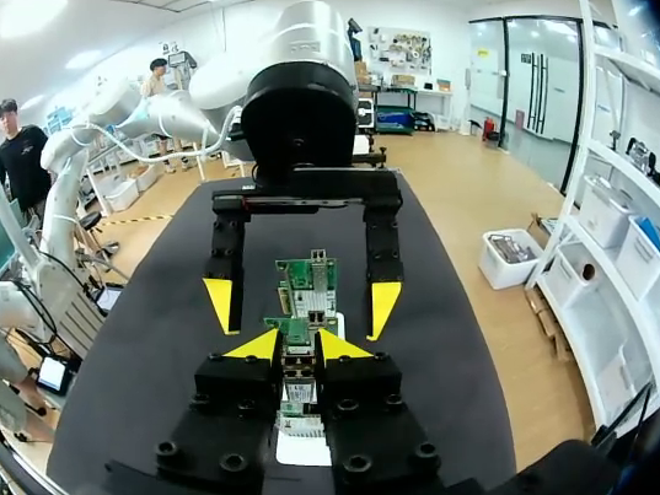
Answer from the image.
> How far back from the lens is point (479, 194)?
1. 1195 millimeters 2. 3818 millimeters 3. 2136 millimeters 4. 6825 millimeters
3
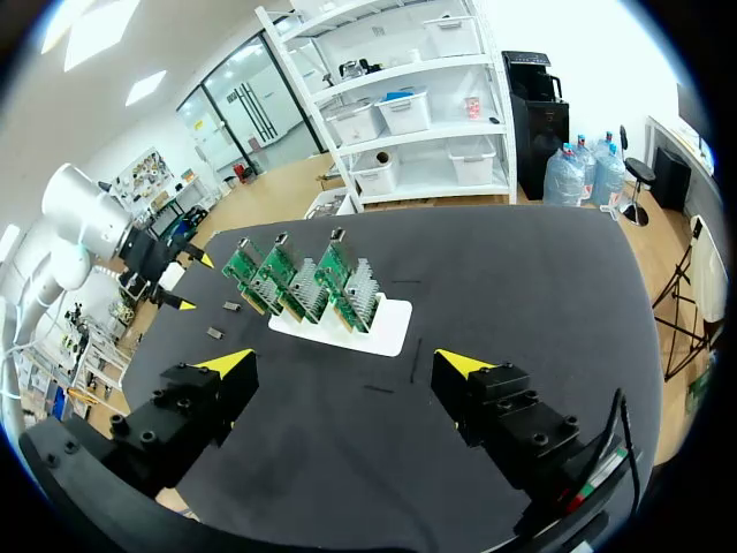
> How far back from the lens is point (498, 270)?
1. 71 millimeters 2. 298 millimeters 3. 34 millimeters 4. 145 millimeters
2
